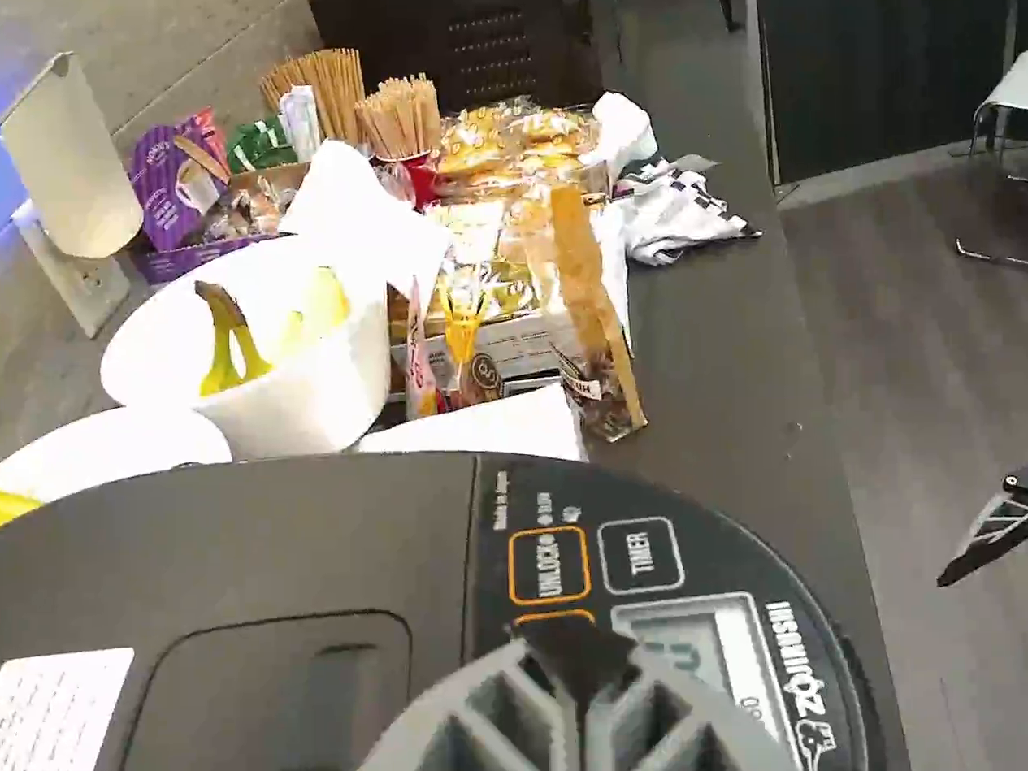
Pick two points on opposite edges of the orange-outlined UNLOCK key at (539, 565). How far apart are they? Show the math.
True size ≈ 1.8 cm
Edge pixels: (509, 568), (589, 561)
Size in the image = √((589 - 509)² + (568 - 561)²) = 80 px
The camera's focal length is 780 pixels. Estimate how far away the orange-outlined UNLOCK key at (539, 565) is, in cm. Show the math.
Distance from the camera = focal length × true size / size in the image = 780 × 1.8 / 80 = 17.6 cm
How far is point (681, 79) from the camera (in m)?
1.35
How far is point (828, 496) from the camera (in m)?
0.59
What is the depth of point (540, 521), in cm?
19.1
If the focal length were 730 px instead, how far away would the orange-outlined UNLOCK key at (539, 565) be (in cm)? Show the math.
Distance from the camera = focal length × true size / size in the image = 730 × 1.8 / 80 = 16.4 cm
